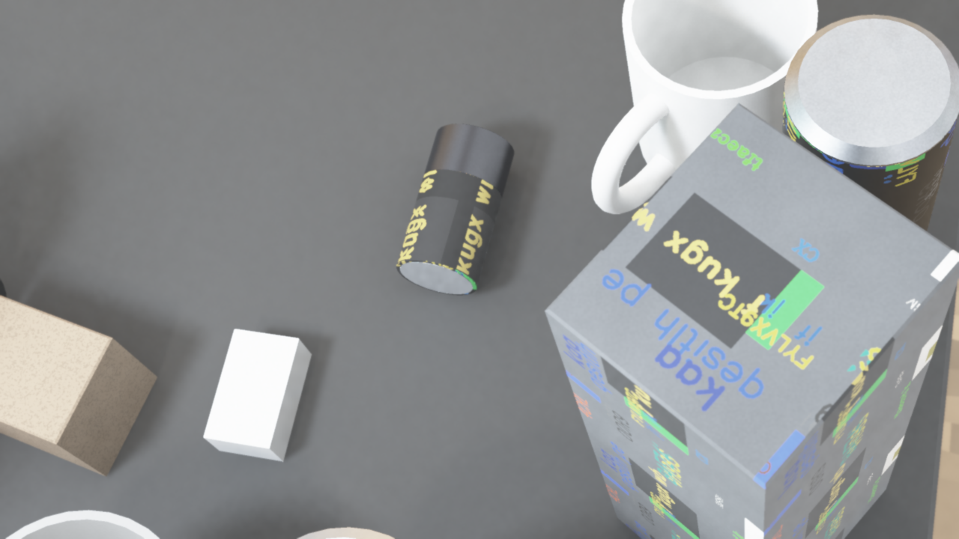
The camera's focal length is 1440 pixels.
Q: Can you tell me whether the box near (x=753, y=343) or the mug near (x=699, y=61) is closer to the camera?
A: the box
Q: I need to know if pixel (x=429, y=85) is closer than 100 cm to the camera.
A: yep
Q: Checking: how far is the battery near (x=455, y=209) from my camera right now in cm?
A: 56.1 cm
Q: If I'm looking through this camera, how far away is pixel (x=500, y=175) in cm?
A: 57.6 cm
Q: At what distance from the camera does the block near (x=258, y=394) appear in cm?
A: 56.0 cm
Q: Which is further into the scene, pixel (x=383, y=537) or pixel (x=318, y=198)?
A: pixel (x=318, y=198)
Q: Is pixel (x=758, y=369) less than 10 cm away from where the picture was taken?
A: nope
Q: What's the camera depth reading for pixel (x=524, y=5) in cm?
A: 63.1 cm
